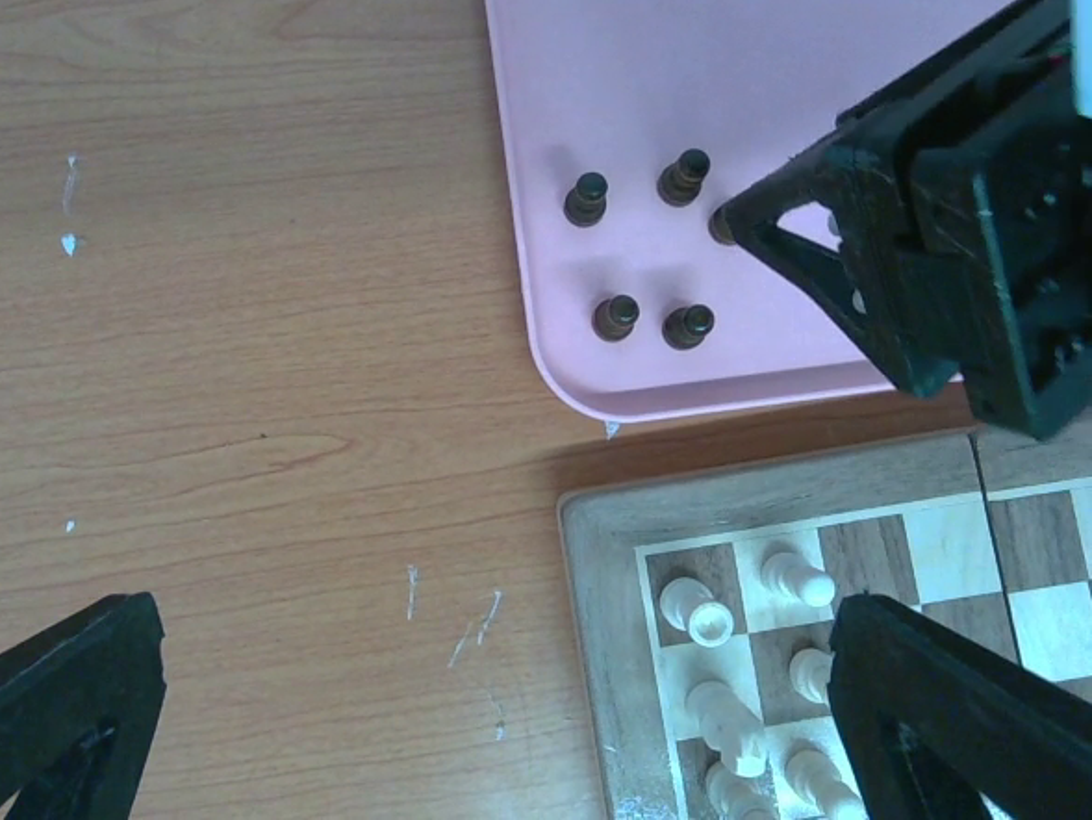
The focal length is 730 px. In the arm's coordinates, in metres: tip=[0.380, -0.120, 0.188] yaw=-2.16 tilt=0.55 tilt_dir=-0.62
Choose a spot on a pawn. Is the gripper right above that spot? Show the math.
Pawn: pixel (788, 574)
Spot straight below the gripper: (490, 527)
Offset right in the picture ~ 0.096 m
Offset up in the picture ~ -0.013 m
Picture right, in the arm's axes = (cos(yaw), sin(yaw)) = (cos(-2.16), sin(-2.16)) = (-0.556, -0.831)
Picture up, in the arm's axes = (-sin(yaw), cos(yaw)) = (0.831, -0.556)
Move = offset right * picture right + offset up * picture up = 0.096 * (-0.556, -0.831) + (-0.013) * (0.831, -0.556) = (-0.064, -0.073) m
Goal = tip + move = (0.380, -0.120) + (-0.064, -0.073) = (0.316, -0.193) m
Distance to move = sqrt((-0.064)**2 + (-0.073)**2) = 0.097 m
Lined up (within 0.02 m)? 0.097 >= 0.02, so no
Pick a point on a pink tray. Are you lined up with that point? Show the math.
Pink tray: pixel (644, 45)
Spot straight below the gripper: (490, 527)
Offset right in the picture ~ 0.061 m
Offset up in the picture ~ 0.185 m
Picture right, in the arm's axes = (cos(yaw), sin(yaw)) = (cos(-2.16), sin(-2.16)) = (-0.556, -0.831)
Picture up, in the arm's axes = (-sin(yaw), cos(yaw)) = (0.831, -0.556)
Move = offset right * picture right + offset up * picture up = 0.061 * (-0.556, -0.831) + 0.185 * (0.831, -0.556) = (0.120, -0.154) m
Goal = tip + move = (0.380, -0.120) + (0.120, -0.154) = (0.500, -0.274) m
Distance to move = sqrt(0.120**2 + (-0.154)**2) = 0.195 m
Lined up (within 0.02 m)? 0.195 >= 0.02, so no
